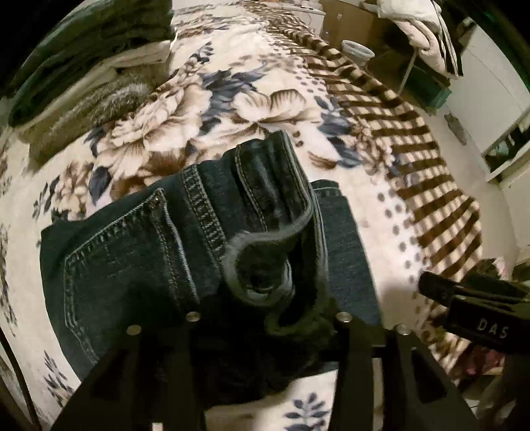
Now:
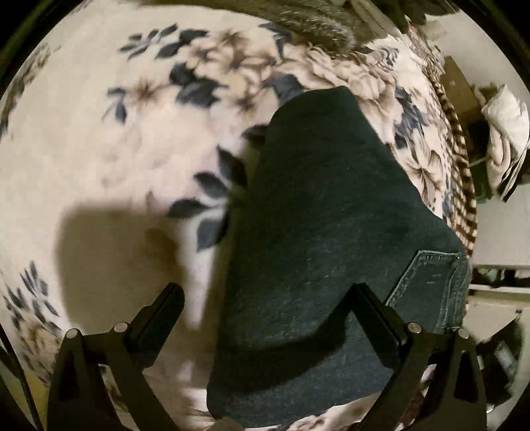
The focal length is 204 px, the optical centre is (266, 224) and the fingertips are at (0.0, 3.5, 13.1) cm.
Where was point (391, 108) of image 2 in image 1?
[192, 106]
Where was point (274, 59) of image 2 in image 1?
[91, 163]
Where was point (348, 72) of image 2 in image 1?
[144, 117]
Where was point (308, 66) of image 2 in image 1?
[110, 147]
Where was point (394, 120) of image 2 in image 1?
[198, 113]
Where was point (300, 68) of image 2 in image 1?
[104, 154]
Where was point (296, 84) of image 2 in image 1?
[102, 171]
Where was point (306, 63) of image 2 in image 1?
[108, 146]
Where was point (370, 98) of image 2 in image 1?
[163, 121]
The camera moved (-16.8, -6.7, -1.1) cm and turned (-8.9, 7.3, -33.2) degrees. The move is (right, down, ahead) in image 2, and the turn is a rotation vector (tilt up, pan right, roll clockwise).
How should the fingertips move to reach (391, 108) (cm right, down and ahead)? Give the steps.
Same point in image 1: (192, 106)
Lens distortion: too large to triangulate
Depth by eye ~ 19.1 cm
Right of the camera ~ 15.8 cm
Down from the camera ~ -14.7 cm
From the fingertips = (right, down, depth) - fingertips = (15.8, -14.7, 19.1) - (0.0, 3.5, 13.1) = (15.8, -18.2, 6.0) cm
Between the fingers? no
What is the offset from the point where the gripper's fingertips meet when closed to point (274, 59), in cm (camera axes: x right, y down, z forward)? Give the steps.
Same point in image 1: (91, 163)
Lens distortion: too large to triangulate
Depth by eye ~ 14.2 cm
Right of the camera ~ 0.7 cm
Down from the camera ~ -15.3 cm
From the fingertips = (right, down, depth) - fingertips = (0.7, -15.3, 14.2) - (0.0, 3.5, 13.1) = (0.7, -18.8, 1.1) cm
Between the fingers? no
